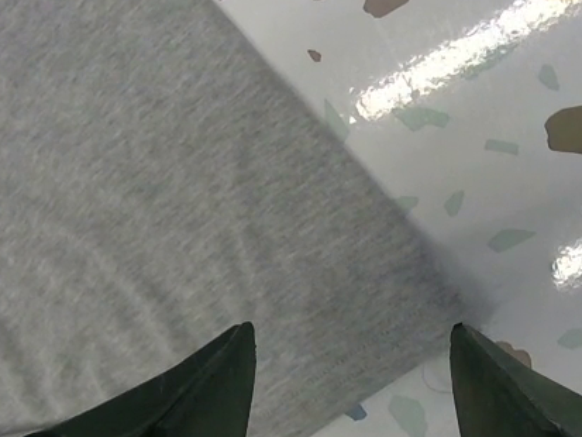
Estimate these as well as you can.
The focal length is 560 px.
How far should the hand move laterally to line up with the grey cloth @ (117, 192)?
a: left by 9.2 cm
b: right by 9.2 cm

a

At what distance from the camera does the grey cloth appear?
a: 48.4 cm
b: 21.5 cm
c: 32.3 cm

b

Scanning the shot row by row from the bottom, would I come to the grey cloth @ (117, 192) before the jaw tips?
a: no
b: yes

a

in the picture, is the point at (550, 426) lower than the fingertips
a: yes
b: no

a

